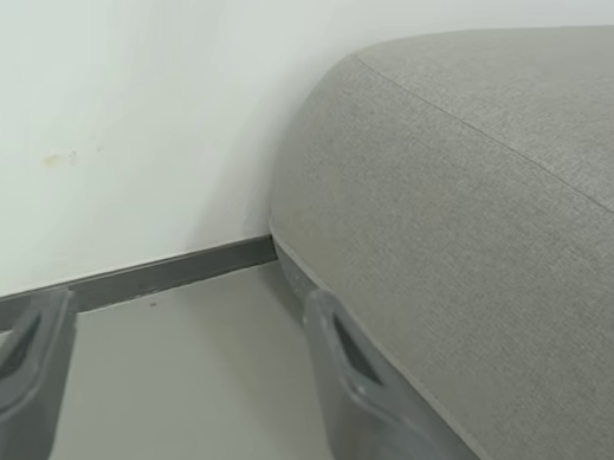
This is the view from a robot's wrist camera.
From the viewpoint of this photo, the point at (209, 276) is 753 millimetres away.
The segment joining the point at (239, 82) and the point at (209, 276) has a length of 261 millimetres.
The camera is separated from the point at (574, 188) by 441 millimetres.
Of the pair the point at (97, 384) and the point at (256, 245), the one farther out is the point at (256, 245).
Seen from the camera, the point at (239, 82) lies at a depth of 615 millimetres.
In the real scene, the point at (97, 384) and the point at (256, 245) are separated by 292 millimetres, point to point.
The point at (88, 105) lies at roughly 520 millimetres from the camera.
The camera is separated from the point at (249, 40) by 594 millimetres.
